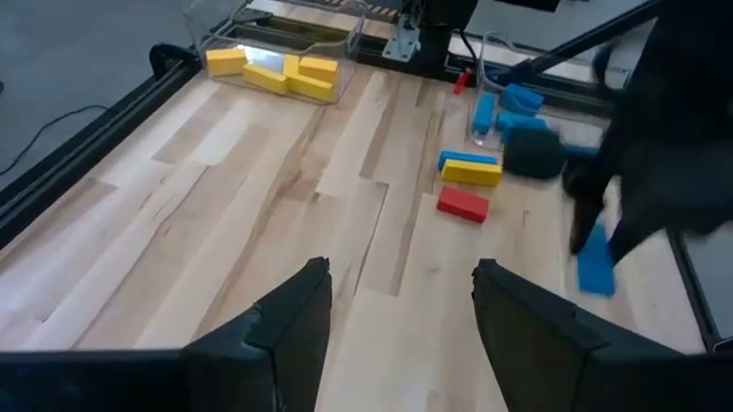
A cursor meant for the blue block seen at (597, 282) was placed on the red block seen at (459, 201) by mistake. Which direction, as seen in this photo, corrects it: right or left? Right
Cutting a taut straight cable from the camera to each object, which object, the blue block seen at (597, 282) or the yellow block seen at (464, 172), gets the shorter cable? The blue block
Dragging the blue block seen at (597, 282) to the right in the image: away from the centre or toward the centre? Away from the centre
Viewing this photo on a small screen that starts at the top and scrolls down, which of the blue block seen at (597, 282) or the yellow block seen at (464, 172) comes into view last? The blue block
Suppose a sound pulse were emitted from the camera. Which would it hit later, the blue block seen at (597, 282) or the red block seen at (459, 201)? The red block
